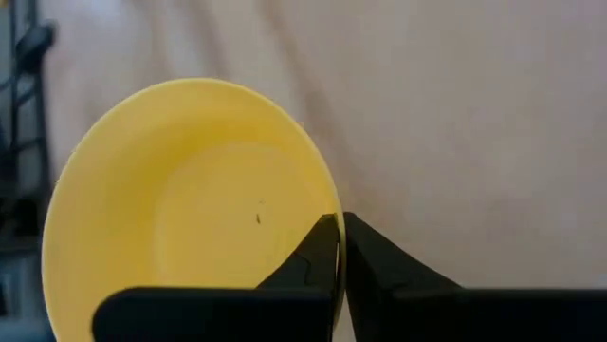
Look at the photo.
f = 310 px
Question: Find the distance between pixel (408, 243) and the camera. Report lengths in cm. Roughly is fine. Digits only.
Answer: 15

Question: Give me the depth of pixel (558, 233). Report lengths in cm. Roughly is fine. Digits only.
Answer: 12

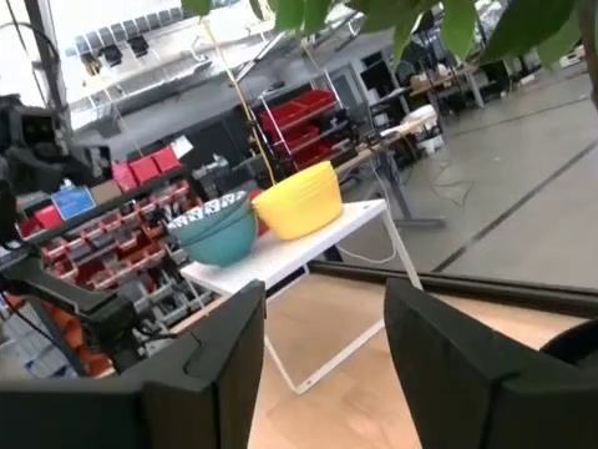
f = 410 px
Question: Find the distance between pixel (389, 226) and the camera. Report lengths in cm. Roughly is fine. Digits only.
Answer: 51

Question: Give me the depth of pixel (61, 329). Report lengths in cm. Roughly is fine. Digits only.
Answer: 244

